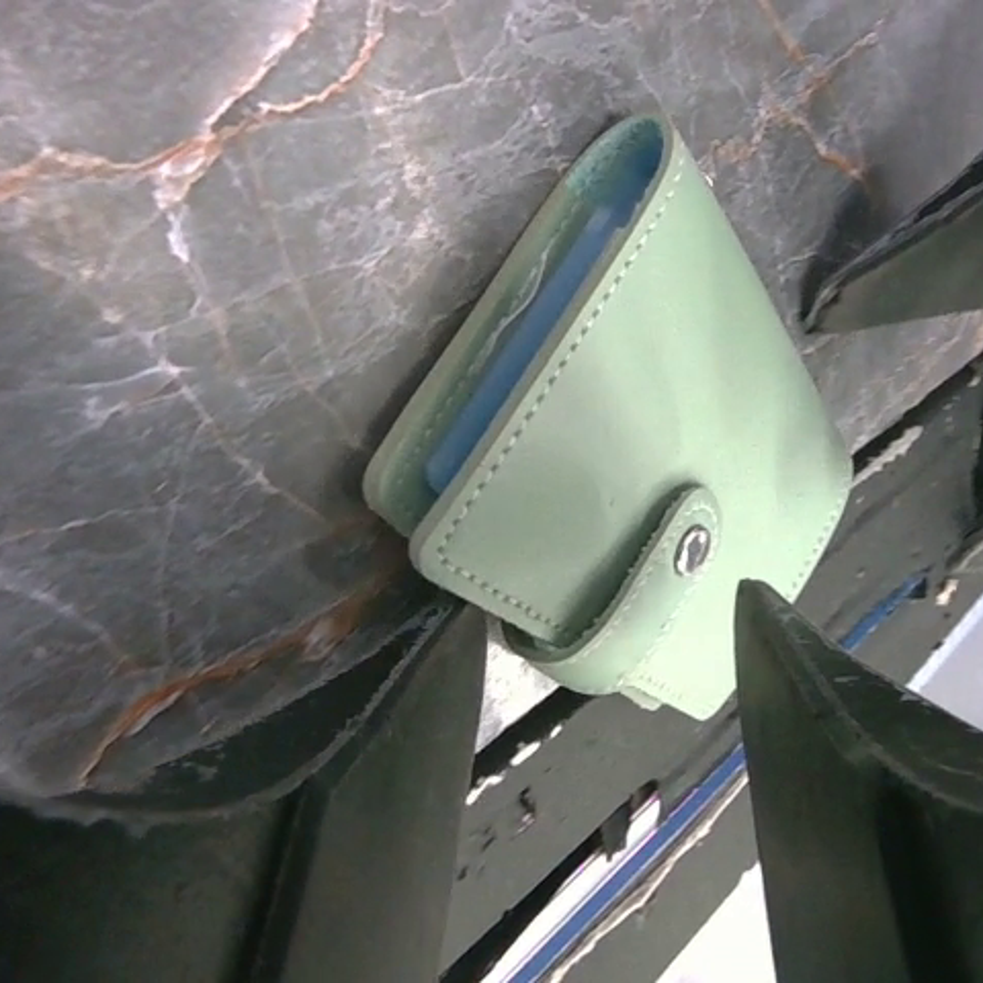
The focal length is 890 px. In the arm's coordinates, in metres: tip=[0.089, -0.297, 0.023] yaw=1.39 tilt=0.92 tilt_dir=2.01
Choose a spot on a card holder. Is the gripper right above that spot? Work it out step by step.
Card holder: at (609, 472)
Spot straight below the gripper: (602, 604)
Gap right in the image: about 0.002 m
Gap up in the image: about 0.024 m
Image right, in the arm's axes = (cos(yaw), sin(yaw)) = (cos(1.39), sin(1.39)) = (0.180, 0.984)
Image up, in the arm's axes = (-sin(yaw), cos(yaw)) = (-0.984, 0.180)
Move = gap right * image right + gap up * image up = 0.002 * (0.180, 0.984) + 0.024 * (-0.984, 0.180) = (-0.023, 0.006) m
Target = tip + move = (0.089, -0.297) + (-0.023, 0.006) = (0.066, -0.291) m
Distance to move = sqrt((-0.023)^2 + 0.006^2) = 0.024 m
Lined up (within 0.02 m)? 0.024 >= 0.02, so no
